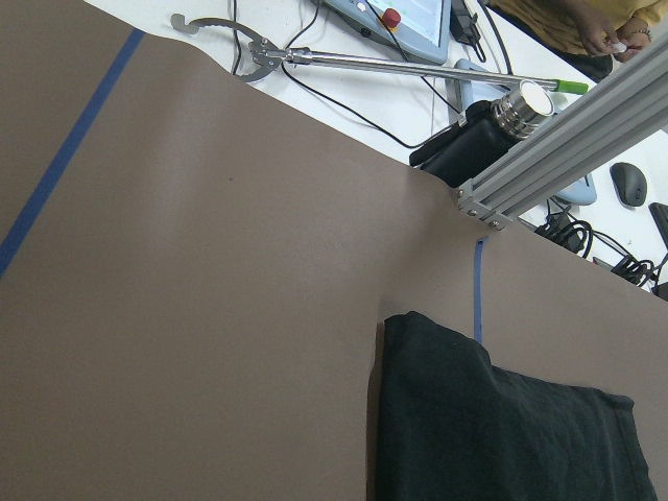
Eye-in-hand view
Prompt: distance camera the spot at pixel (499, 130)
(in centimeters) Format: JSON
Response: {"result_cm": 51.5}

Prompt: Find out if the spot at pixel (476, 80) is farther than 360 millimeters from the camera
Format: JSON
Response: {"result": true}

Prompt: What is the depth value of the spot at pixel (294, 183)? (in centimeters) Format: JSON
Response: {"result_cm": 45.4}

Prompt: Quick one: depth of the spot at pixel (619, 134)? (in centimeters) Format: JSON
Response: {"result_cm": 42.7}

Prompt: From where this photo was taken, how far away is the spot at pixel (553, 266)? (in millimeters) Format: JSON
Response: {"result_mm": 596}

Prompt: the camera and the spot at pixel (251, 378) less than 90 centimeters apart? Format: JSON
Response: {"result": true}

